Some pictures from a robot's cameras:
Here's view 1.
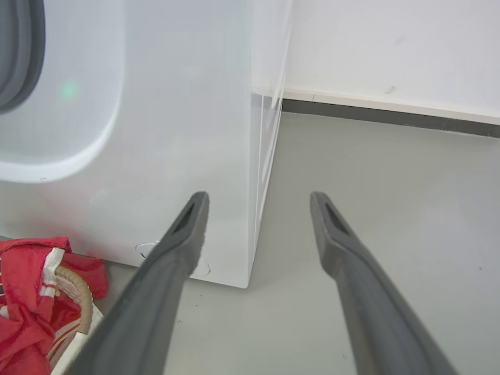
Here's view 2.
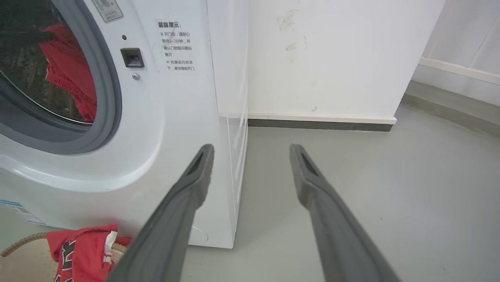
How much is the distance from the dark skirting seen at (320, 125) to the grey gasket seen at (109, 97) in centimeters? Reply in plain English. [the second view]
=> distance from the dark skirting seen at (320, 125) to the grey gasket seen at (109, 97) is roughly 85.5 centimetres
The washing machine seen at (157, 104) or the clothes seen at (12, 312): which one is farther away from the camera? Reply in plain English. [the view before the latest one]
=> Ranking the washing machine seen at (157, 104) and the clothes seen at (12, 312) by depth, the farther comes out as the clothes.
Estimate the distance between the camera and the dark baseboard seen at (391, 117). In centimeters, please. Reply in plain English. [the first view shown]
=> In camera coordinates, the dark baseboard seen at (391, 117) has a depth of 76.6 centimetres.
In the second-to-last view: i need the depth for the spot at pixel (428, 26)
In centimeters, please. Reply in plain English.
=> As far as I can tell, the spot at pixel (428, 26) is 58.5 centimetres from the camera.
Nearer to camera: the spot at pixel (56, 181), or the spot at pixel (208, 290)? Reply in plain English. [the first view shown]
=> Out of the spot at pixel (56, 181) and the spot at pixel (208, 290), closest to the camera is the spot at pixel (56, 181).
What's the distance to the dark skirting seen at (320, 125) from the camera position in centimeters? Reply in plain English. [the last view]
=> The distance between the lens and the dark skirting seen at (320, 125) is 92.5 centimetres.
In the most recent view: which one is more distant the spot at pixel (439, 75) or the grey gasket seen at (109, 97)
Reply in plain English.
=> Out of the spot at pixel (439, 75) and the grey gasket seen at (109, 97), the one further from the camera is the spot at pixel (439, 75).
